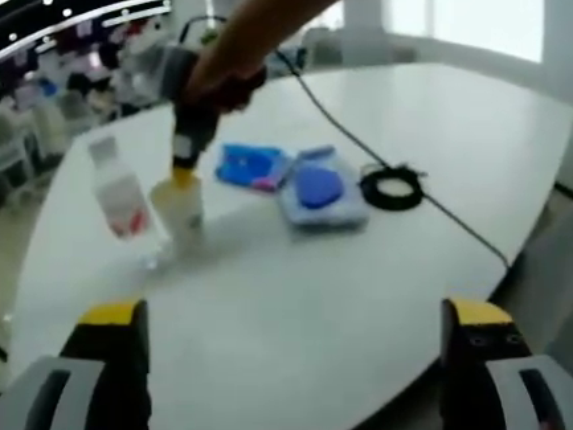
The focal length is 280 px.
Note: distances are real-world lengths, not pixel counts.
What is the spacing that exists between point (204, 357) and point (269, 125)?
2.002 feet

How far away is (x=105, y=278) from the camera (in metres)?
0.32

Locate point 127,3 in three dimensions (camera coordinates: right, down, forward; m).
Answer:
(-3.267, -4.129, 3.779)

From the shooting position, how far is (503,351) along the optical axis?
0.07 metres

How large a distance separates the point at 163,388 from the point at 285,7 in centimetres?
36.0

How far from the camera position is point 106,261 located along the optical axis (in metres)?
0.35

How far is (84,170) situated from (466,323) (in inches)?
32.21

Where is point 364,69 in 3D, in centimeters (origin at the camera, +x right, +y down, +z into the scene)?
(44.2, -81.1, 139.1)

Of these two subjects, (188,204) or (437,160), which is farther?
(437,160)

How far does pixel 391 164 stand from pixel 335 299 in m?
0.32

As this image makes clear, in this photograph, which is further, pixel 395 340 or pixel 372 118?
pixel 372 118

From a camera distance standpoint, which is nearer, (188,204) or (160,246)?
(188,204)

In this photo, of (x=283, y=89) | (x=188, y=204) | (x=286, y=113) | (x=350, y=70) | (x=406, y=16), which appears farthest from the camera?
(x=406, y=16)

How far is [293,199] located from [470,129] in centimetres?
57.9

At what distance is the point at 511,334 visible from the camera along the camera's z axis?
72 mm

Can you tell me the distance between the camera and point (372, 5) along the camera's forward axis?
7.797ft

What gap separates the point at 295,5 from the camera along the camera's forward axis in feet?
0.63

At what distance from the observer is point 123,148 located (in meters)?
0.69

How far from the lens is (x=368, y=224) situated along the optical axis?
37.5cm

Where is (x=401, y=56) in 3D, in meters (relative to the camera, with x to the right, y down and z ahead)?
(1.209, -1.630, 2.424)

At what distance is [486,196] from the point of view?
39.4cm

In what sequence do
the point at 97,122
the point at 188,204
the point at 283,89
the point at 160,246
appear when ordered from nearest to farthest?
the point at 188,204, the point at 160,246, the point at 283,89, the point at 97,122

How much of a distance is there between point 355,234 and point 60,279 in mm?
436
